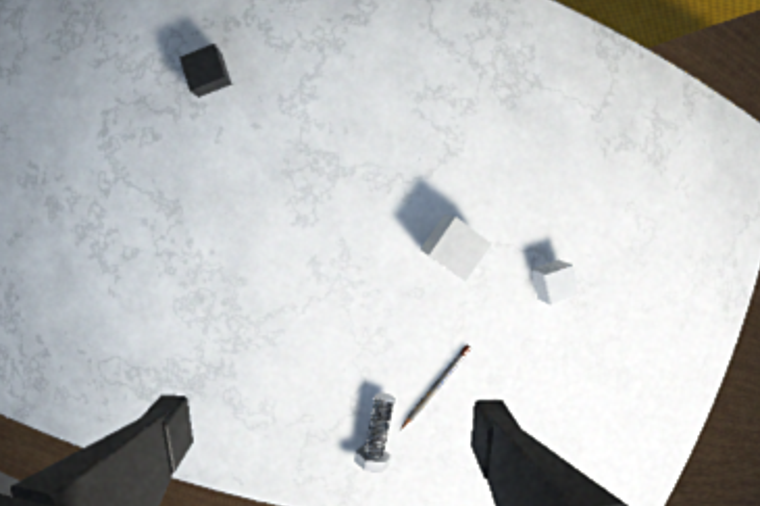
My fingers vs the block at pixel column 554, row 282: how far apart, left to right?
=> To be in line with the block at pixel column 554, row 282, the fingertips should slide 185 mm right.
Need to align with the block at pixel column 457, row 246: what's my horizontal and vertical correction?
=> The alignment correction needed for the block at pixel column 457, row 246 in the end effector's frame is 89 mm right and 24 mm up.
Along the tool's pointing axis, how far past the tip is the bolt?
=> The bolt lies ahead of the gripper tips, along the gripper axis, by 275 mm.
